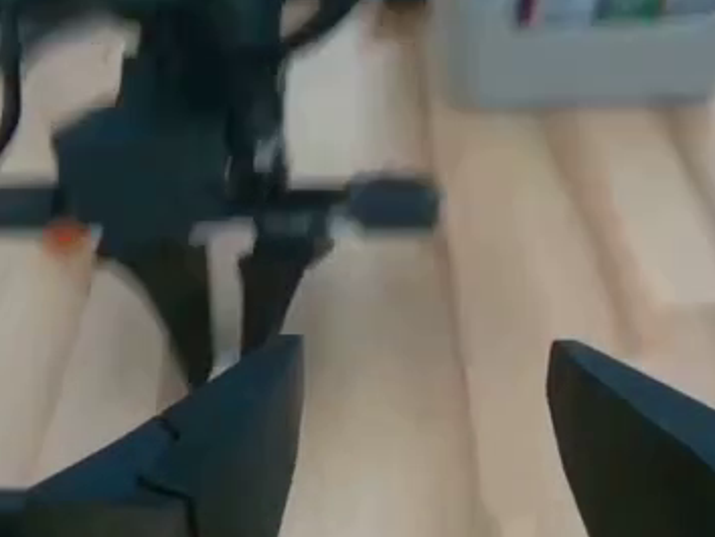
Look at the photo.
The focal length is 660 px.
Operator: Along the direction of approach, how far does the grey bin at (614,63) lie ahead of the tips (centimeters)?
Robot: ~30.6 centimeters
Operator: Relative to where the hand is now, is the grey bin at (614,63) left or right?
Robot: right
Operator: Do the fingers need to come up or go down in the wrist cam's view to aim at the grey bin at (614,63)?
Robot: up
